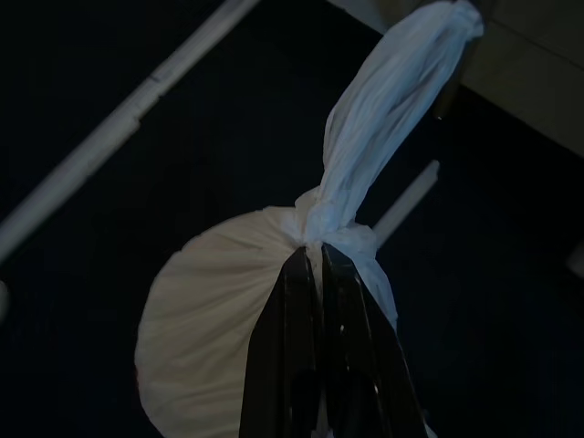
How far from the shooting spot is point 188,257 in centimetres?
13.4

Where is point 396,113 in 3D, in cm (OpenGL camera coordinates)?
(3.2, 3.4, -11.9)

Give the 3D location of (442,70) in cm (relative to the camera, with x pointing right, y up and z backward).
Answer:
(4.8, 4.8, -12.1)

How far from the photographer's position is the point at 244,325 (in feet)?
0.369

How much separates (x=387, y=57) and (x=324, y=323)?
83mm

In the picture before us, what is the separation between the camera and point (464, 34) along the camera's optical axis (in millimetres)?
117

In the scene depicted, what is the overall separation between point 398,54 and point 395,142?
28mm

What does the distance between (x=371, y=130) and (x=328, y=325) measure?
0.064 m

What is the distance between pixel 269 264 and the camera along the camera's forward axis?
0.394 feet

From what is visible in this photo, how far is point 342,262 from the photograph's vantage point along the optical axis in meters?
0.101

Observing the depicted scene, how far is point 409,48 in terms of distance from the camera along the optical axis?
112 mm

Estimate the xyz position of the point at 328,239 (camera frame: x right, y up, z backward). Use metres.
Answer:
(0.010, -0.007, -0.117)

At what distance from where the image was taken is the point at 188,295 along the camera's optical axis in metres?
0.127

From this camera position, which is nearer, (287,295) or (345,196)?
(287,295)

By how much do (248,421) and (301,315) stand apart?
23 millimetres

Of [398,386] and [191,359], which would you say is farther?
[191,359]

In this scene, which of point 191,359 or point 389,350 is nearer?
point 389,350

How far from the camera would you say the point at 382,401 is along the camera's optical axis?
0.065 meters

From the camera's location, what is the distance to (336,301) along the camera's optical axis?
8.1cm

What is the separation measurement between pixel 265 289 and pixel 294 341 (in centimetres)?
4.3

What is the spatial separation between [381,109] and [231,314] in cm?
7.9
